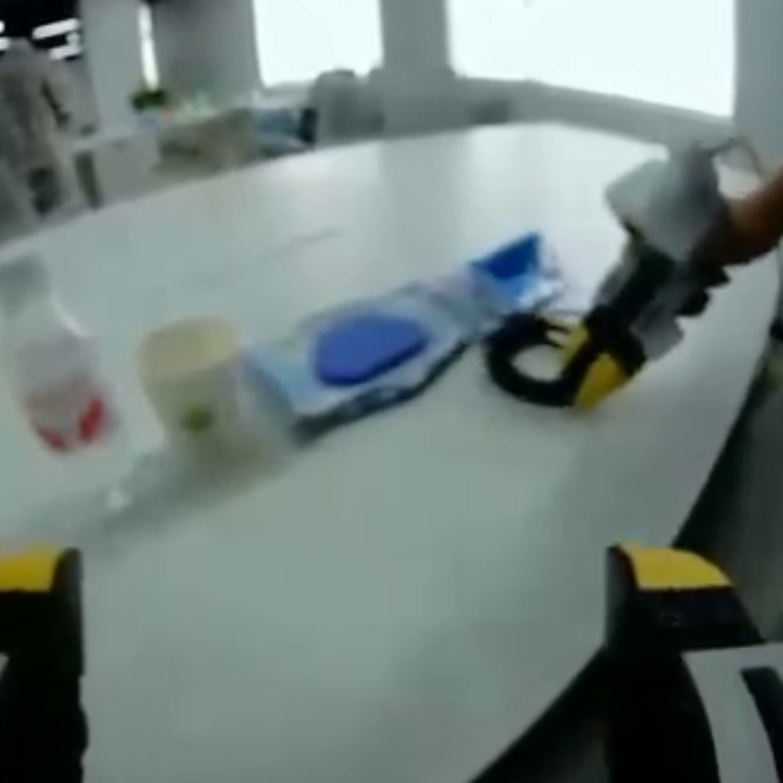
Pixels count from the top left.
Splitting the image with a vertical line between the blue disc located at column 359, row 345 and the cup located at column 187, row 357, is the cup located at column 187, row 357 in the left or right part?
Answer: left
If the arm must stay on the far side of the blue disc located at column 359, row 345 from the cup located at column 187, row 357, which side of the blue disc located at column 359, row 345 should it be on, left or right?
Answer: right
